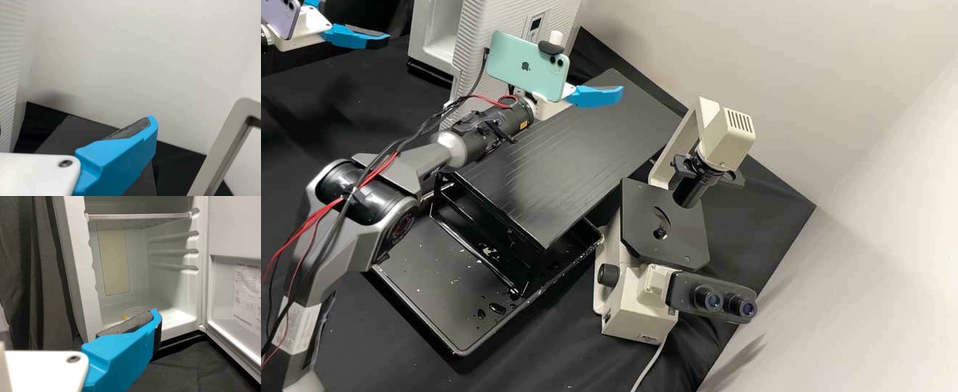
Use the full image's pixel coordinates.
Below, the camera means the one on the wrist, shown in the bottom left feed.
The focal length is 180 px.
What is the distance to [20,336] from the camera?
0.772 m

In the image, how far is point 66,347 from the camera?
0.812 meters
